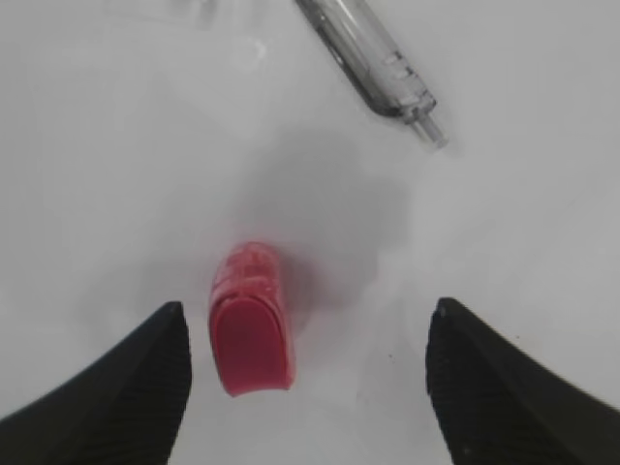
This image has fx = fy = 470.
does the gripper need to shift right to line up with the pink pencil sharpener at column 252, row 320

no

